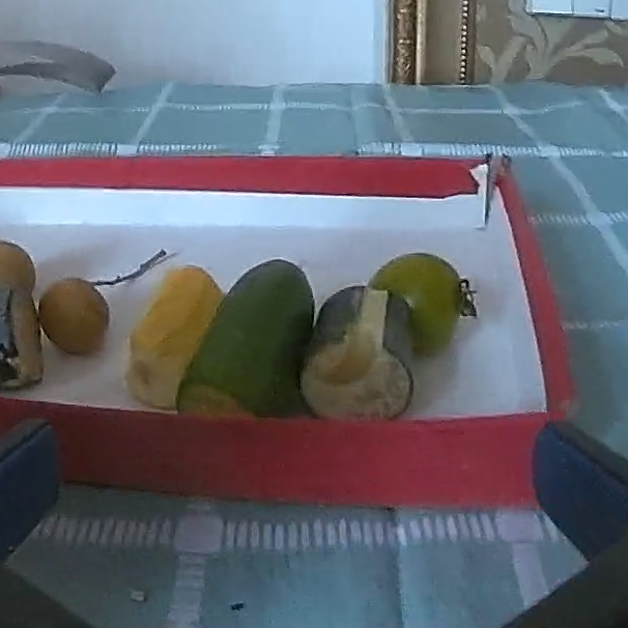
Verify: width of the round brown fruit at 74,315 > 2 inches? (yes/no)
=> no
the depth at the round brown fruit at 74,315? (Unit: inches) Reply in plain English.
=> The z-distance from the camera to the round brown fruit at 74,315 is 10.5 inches.
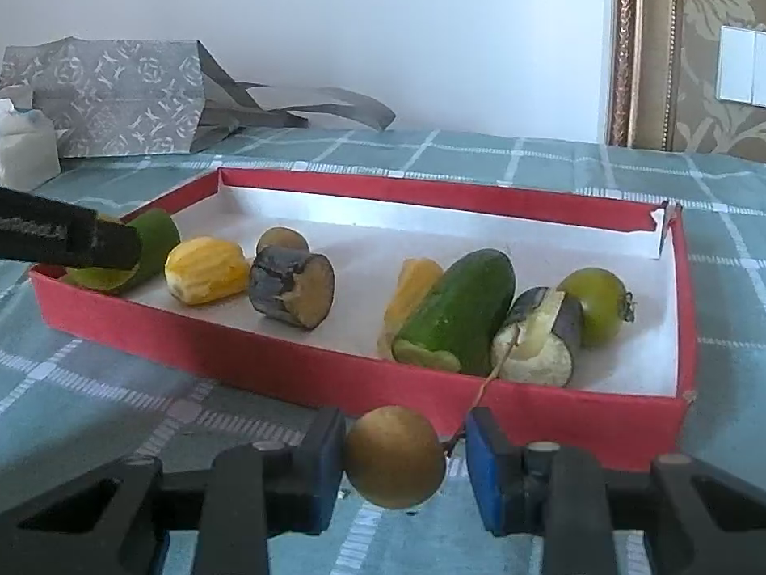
Verify: width of the dark sugarcane stub at 290,283 > 2 inches? (yes/no)
=> no
the depth at the dark sugarcane stub at 290,283? (Unit: inches) Reply in plain English.
=> The z-distance from the camera to the dark sugarcane stub at 290,283 is 10.6 inches.
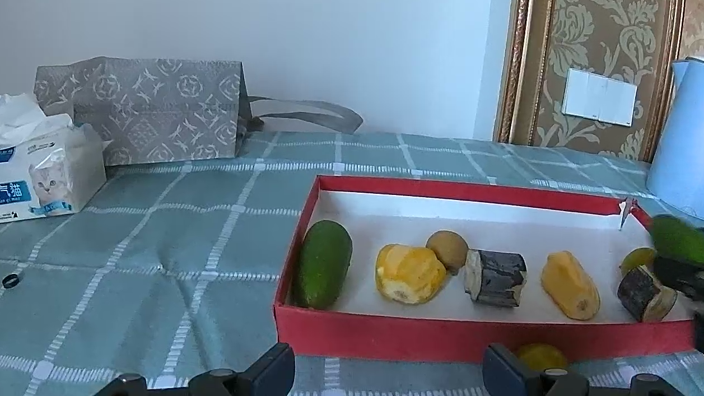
Verify: width of the small yellow fruit at 410,275 > 4 inches? (yes/no)
=> no
the depth at the small yellow fruit at 410,275? (Unit: inches) Reply in plain English.
=> The z-distance from the camera to the small yellow fruit at 410,275 is 10.2 inches.
